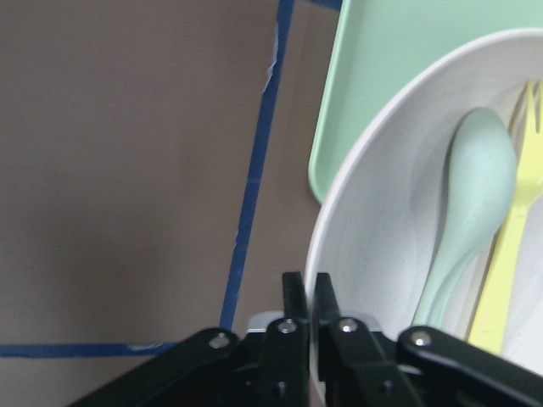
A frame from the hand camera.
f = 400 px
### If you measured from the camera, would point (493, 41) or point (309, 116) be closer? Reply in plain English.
Pretty sure it's point (493, 41).

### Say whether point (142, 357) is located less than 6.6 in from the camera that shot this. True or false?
false

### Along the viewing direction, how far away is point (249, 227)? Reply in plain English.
The camera is 10.9 in from point (249, 227).

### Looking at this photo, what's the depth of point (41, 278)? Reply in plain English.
9.5 in from the camera.

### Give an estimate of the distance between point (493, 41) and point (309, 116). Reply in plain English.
Close to 5.4 in.

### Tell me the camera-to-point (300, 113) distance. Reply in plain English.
Looks like 10.5 in.

